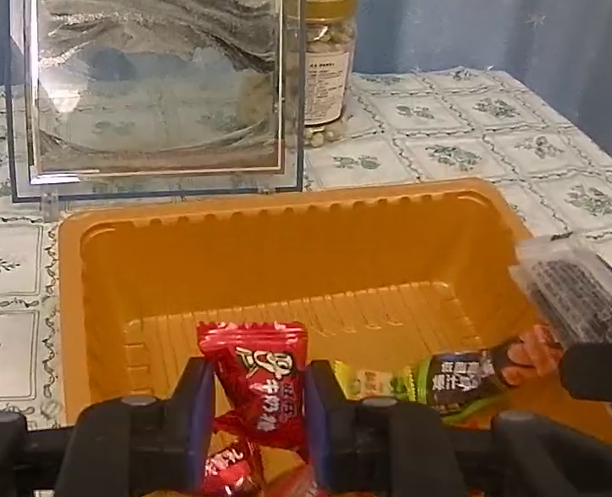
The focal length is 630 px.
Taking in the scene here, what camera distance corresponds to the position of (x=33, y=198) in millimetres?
430

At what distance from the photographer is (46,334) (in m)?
0.35

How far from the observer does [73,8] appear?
1.301 ft

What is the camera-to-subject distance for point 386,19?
72.8 centimetres

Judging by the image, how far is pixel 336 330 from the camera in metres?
0.38

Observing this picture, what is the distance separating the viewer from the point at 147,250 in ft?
1.14

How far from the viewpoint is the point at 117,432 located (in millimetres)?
87

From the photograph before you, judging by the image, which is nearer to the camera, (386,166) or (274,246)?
(274,246)

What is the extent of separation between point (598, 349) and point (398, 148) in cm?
40.2

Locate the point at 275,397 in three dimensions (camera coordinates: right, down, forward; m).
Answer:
(-0.007, 0.037, 0.153)

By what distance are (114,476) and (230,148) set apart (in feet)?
1.31

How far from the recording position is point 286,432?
0.499ft

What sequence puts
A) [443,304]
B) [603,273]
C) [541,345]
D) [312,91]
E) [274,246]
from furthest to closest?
[312,91] → [443,304] → [274,246] → [541,345] → [603,273]

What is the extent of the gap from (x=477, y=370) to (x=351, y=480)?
0.25 metres

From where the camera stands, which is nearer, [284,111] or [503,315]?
[503,315]

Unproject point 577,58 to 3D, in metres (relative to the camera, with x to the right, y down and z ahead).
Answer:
(0.423, -0.287, 0.882)

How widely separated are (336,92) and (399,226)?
0.625 feet

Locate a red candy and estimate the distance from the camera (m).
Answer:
[258, 379], 0.155 m
